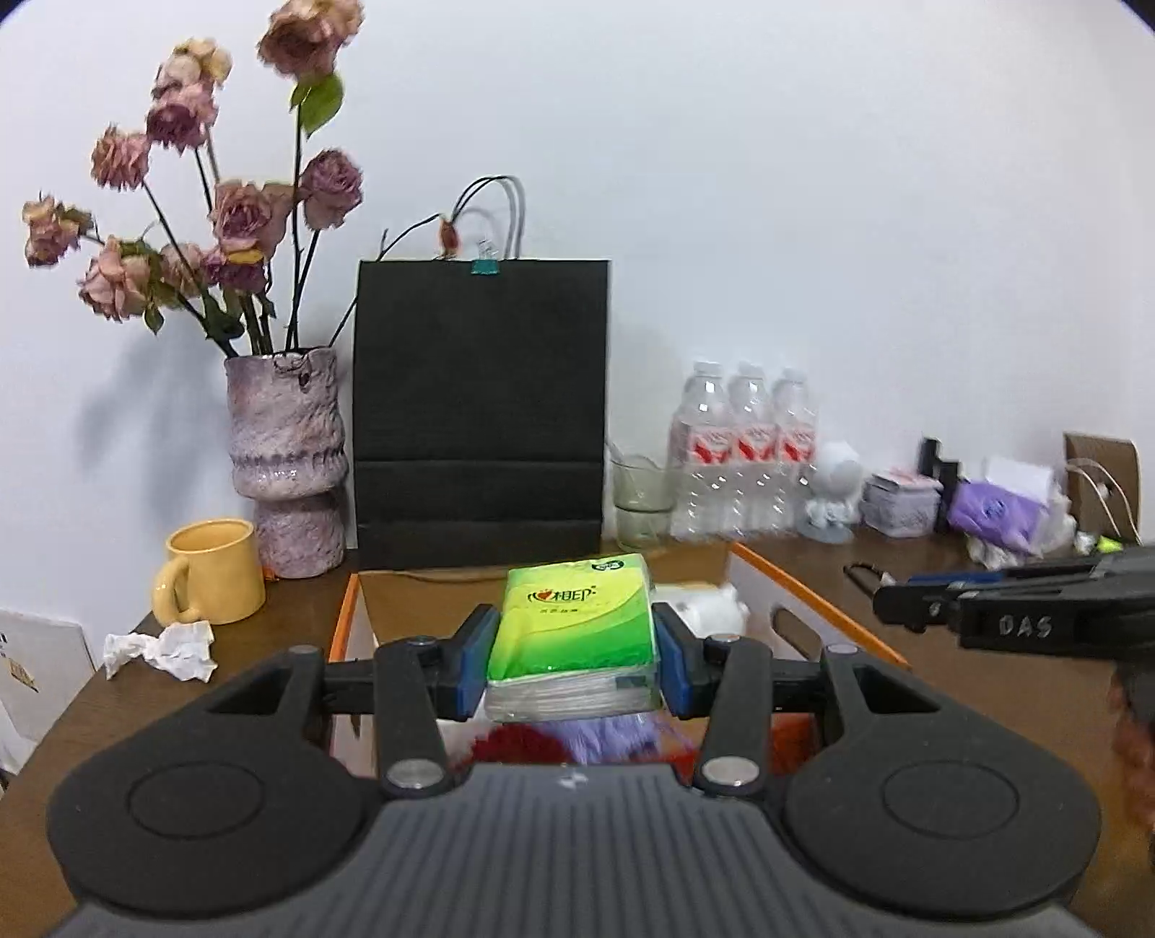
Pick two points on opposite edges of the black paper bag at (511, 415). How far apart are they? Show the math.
Actual size ≈ 25.4 cm
Edge pixels: (351, 415), (606, 415)
Size in pixels = 606 − 351 = 255 px
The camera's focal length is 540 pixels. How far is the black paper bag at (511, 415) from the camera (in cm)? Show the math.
Depth = focal length × actual size ÷ size in pixels = 540 × 25.4 ÷ 255 = 53.8 cm
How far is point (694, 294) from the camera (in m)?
0.64
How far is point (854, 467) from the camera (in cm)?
66.3
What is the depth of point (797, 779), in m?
0.06
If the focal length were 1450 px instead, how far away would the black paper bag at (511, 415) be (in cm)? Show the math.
Depth = focal length × actual size ÷ size in pixels = 1450 × 25.4 ÷ 255 = 144.4 cm
